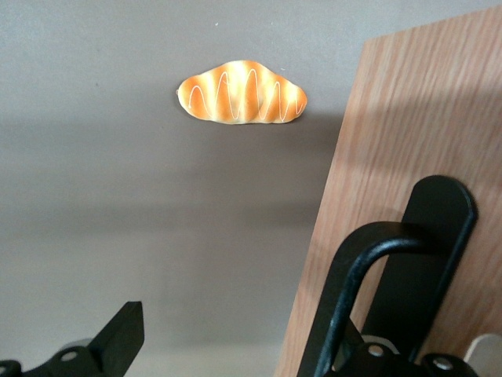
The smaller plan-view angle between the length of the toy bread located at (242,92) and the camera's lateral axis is 2°.
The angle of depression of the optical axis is 69°.
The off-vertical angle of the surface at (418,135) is 7°.
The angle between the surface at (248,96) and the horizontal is 6°.
